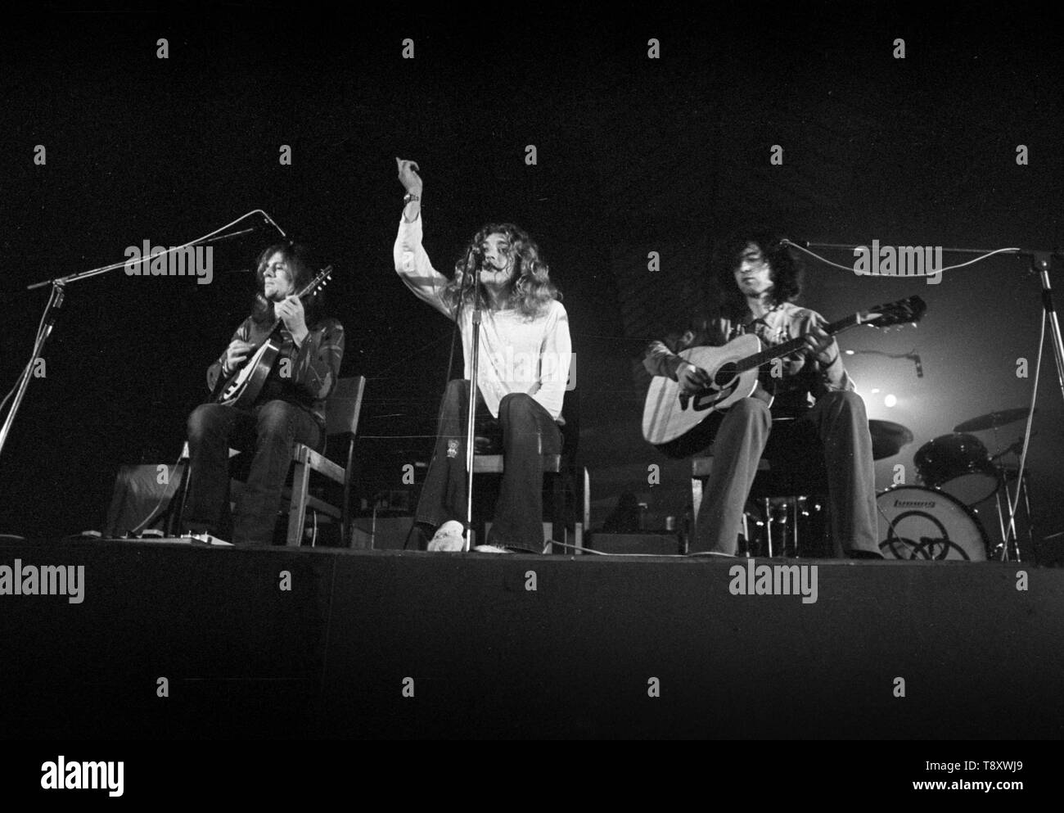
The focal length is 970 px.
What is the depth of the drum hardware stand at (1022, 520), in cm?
311.5
